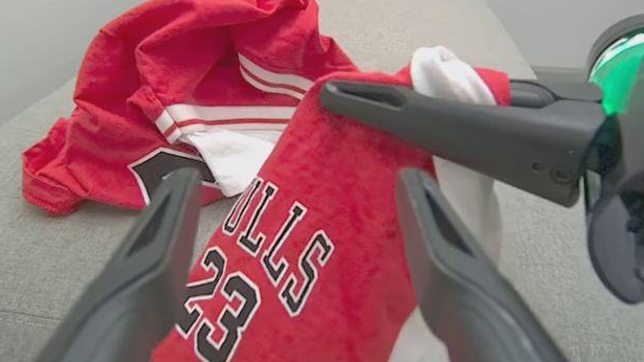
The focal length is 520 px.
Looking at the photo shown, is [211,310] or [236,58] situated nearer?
[211,310]

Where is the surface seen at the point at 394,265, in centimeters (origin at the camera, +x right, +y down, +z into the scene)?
(2.1, 2.5, 15.5)

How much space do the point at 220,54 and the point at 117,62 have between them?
62 mm

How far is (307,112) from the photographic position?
0.548 feet

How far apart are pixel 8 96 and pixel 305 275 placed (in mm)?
797

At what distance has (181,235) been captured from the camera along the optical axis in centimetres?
8.8

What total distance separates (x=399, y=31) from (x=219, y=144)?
0.365 meters

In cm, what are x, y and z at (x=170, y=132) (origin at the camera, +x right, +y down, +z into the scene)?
(-8.6, -2.8, 28.9)

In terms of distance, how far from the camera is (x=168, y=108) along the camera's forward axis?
28.6 cm

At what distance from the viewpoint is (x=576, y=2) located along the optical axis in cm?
122.5

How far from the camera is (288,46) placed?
0.313 m

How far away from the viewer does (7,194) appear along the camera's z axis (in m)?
0.335

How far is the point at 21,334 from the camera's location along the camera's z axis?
277mm

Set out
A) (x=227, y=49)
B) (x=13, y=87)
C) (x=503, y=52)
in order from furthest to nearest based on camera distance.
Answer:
(x=13, y=87), (x=503, y=52), (x=227, y=49)

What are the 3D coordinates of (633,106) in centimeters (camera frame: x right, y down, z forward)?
(7.5, -1.8, 12.3)

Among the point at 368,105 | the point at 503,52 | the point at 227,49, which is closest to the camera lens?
the point at 368,105

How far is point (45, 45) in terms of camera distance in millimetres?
849

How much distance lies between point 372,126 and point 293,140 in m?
0.028

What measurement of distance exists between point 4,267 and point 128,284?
10.63 inches

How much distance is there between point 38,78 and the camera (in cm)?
84.3

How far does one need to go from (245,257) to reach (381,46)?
425 mm

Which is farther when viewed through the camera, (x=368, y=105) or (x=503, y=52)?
(x=503, y=52)

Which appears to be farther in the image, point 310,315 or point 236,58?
point 236,58
